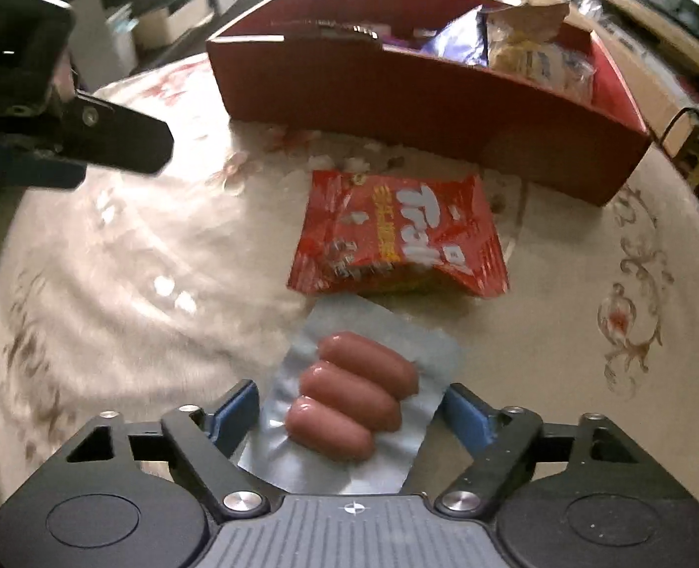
> Has the point at x=656, y=412 got more than 70 mm of space between it and the camera?
(A) No
(B) Yes
B
> how far apart the point at x=515, y=211 and the point at x=190, y=355
(A) 194 mm
(B) 282 mm
(C) 411 mm
A
> How far back from the lens is the point at x=500, y=329?
(A) 118 mm
(B) 166 mm
B
> Find the difference in distance from the camera, the point at x=149, y=378 versus the point at x=110, y=491.
(A) 107 mm
(B) 67 mm
A
